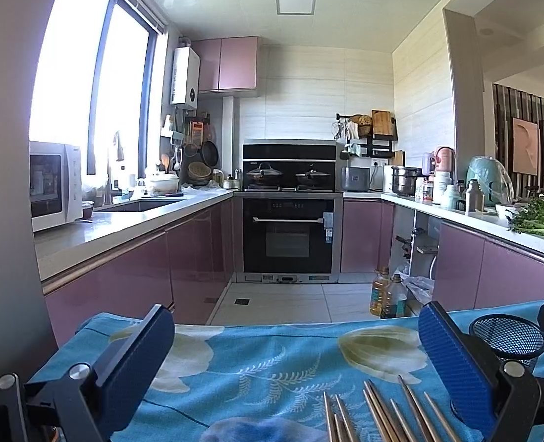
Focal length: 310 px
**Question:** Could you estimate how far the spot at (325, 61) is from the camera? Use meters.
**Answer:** Its depth is about 2.965 m.

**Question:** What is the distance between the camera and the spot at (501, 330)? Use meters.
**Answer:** The camera is 0.253 m from the spot at (501, 330).

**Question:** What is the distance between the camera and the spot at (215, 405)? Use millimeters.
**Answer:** Approximately 291 mm.

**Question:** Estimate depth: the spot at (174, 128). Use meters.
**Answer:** Looks like 2.560 m.

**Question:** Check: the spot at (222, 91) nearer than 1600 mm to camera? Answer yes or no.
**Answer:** no

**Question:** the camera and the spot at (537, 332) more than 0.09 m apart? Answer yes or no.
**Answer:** yes

